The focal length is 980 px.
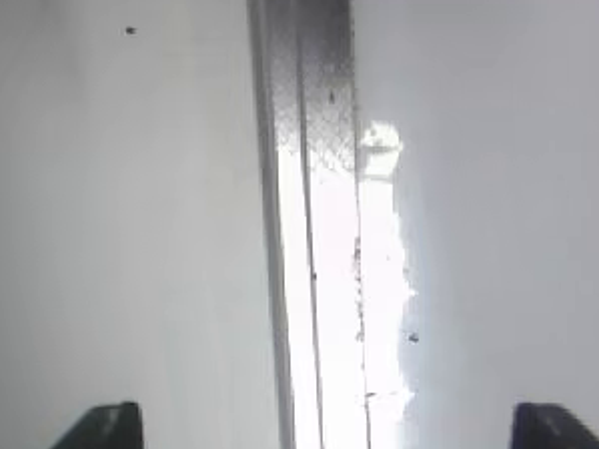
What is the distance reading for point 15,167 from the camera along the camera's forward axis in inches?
7.52

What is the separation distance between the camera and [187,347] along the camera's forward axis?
208mm

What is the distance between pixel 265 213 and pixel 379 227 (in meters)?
0.024

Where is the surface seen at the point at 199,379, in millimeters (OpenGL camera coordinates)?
(-21, -33, -211)

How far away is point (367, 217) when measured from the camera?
0.201m

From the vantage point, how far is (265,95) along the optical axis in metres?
0.191

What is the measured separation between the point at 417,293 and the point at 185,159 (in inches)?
2.23

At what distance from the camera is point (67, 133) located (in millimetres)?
190

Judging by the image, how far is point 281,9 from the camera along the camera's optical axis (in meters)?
0.184

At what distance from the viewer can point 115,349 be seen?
207 mm

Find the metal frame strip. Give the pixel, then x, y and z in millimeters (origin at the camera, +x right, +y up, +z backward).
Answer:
(303,169), at (1, 11, -196)

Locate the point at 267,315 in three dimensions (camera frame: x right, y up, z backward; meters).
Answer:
(-0.007, -0.019, -0.208)

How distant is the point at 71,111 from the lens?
0.617 feet

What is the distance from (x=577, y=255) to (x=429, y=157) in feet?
0.131
